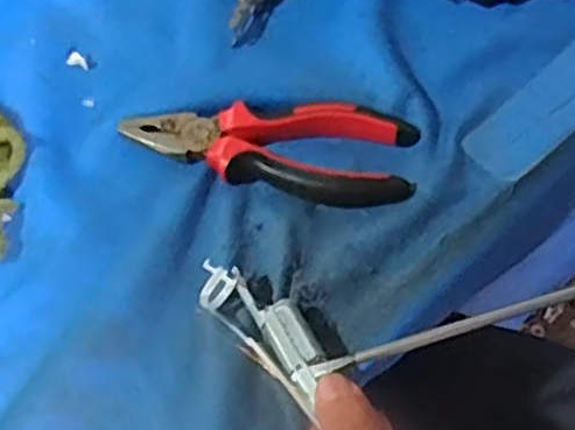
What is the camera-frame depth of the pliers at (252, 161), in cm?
42.1
